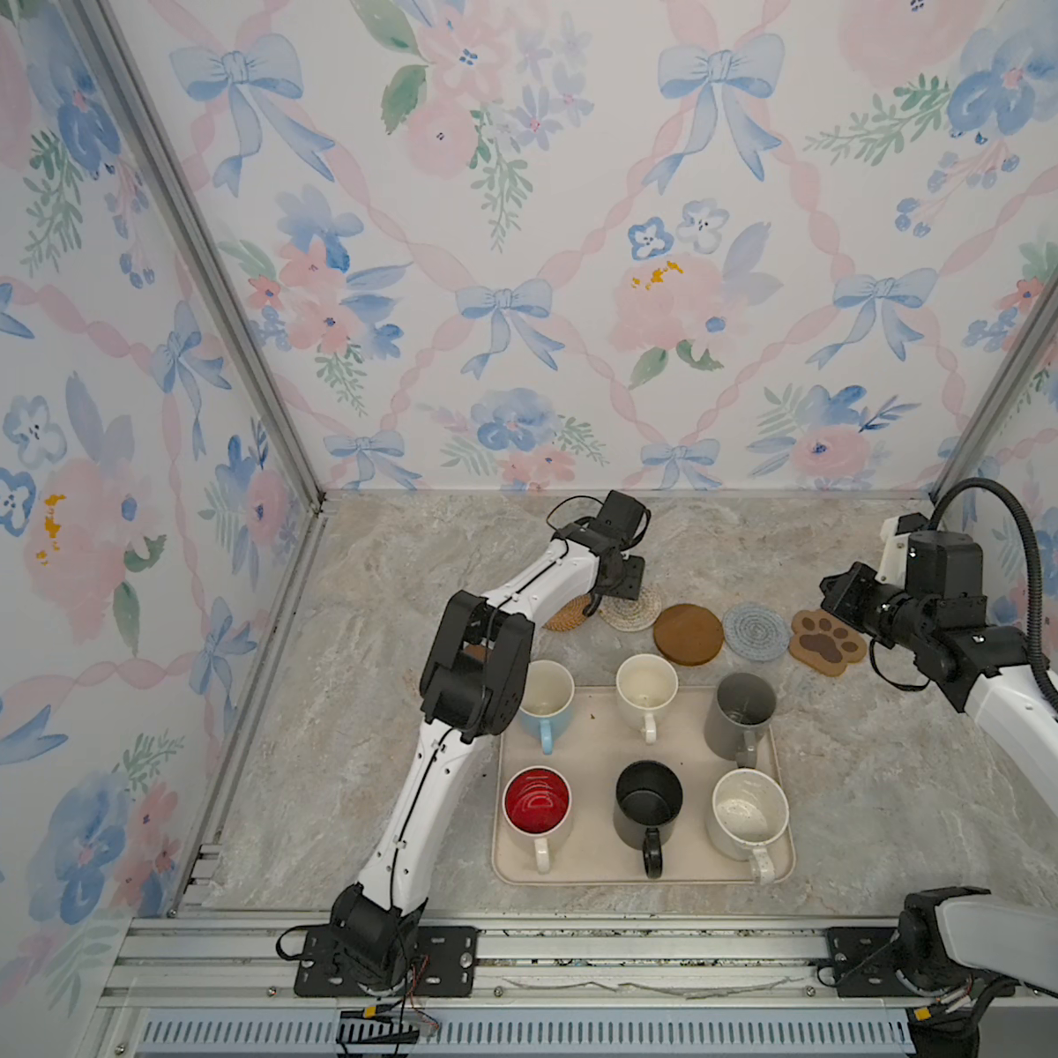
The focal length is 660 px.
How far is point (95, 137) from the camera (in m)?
0.73
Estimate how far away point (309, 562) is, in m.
1.16
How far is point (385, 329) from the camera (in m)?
1.01
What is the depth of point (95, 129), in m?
0.73
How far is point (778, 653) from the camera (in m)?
1.02
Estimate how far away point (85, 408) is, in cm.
69.8
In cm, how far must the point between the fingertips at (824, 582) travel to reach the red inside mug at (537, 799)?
46.2
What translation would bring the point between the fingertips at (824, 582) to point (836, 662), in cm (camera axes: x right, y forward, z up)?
7.6, 16.3, -12.7
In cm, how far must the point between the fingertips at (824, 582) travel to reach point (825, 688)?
22.4
